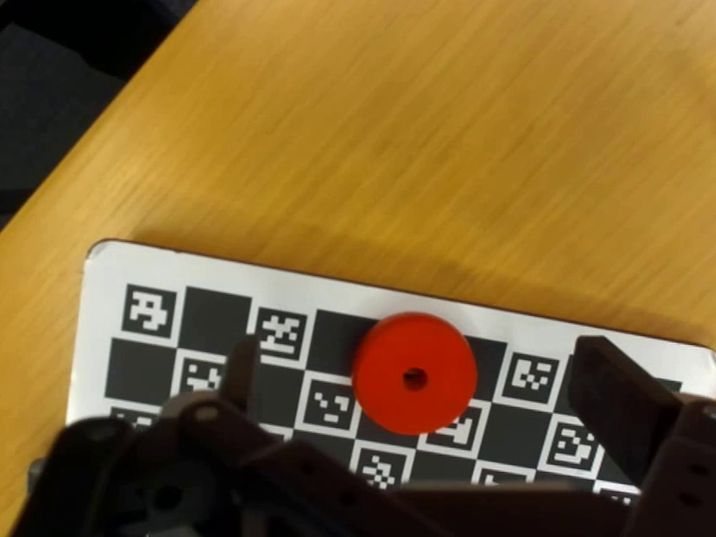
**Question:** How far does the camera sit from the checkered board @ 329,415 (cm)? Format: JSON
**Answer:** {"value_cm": 18.3}

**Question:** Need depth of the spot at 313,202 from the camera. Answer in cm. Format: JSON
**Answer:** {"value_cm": 18.6}

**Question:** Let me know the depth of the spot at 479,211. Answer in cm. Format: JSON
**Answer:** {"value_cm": 18.8}

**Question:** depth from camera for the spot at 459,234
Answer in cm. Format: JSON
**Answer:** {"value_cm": 18.9}

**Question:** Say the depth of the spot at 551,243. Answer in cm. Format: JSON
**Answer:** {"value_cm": 19.0}

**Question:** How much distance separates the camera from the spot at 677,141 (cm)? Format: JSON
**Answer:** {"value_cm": 18.6}

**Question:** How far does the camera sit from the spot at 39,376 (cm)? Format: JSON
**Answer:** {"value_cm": 19.3}

